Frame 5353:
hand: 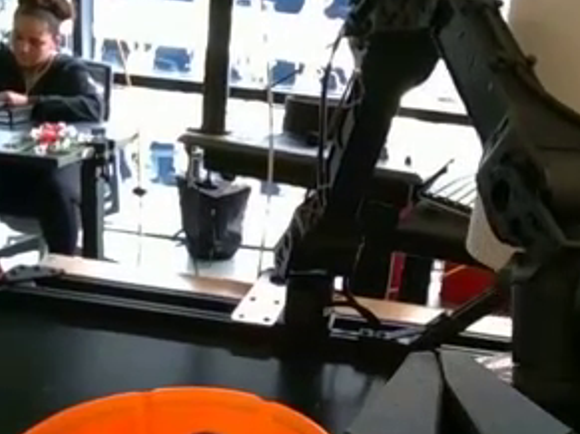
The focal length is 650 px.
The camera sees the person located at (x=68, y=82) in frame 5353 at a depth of 267 centimetres.
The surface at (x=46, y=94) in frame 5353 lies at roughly 264 centimetres from the camera.
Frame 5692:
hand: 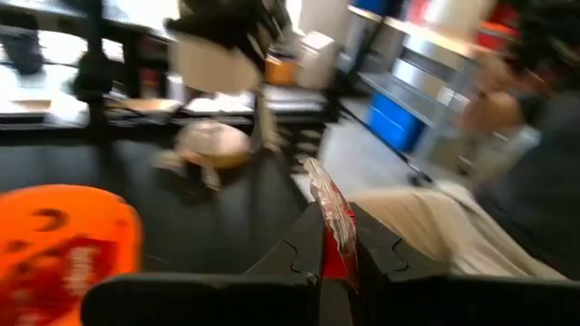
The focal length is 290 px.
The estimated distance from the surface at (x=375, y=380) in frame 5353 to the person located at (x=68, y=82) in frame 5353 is 231 centimetres.
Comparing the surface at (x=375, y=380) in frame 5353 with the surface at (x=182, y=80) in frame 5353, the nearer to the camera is the surface at (x=375, y=380) in frame 5353.
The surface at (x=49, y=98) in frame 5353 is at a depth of 257 centimetres.
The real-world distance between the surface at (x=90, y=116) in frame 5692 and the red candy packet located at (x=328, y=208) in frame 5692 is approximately 70 centimetres.
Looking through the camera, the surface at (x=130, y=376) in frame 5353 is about 64 centimetres away.
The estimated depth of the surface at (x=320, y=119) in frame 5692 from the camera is 87 centimetres.
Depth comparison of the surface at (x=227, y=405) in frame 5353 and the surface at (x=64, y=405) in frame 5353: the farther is the surface at (x=64, y=405) in frame 5353.
